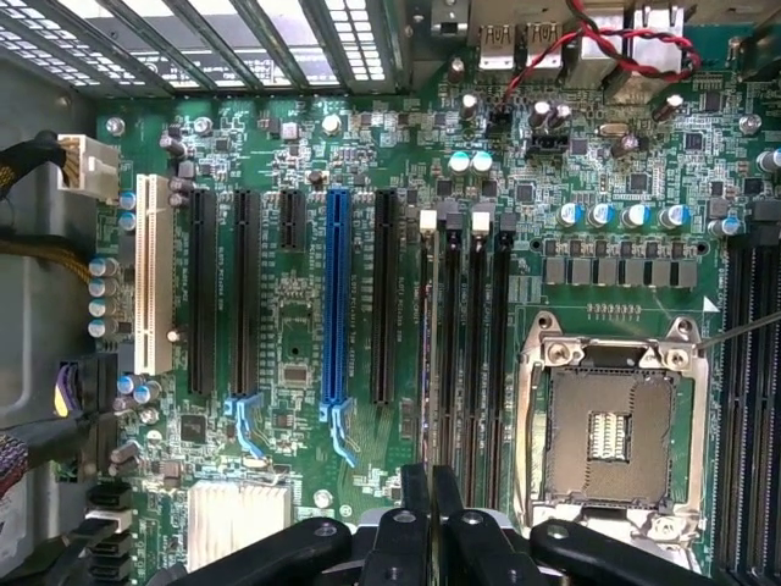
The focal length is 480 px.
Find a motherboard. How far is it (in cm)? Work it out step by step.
Location: (461, 275)
Endpoints: (96, 310), (729, 299)
Apparent size = √((729 − 96)² + (310 − 299)²) = 633 px
Actual size ≈ 27.1 cm
Distance from the camera = focal length × actual size ÷ apparent size = 480 × 27.1 ÷ 633 = 20.5 cm
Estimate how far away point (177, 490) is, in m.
0.222
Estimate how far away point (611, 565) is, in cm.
8.1
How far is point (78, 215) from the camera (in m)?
0.216
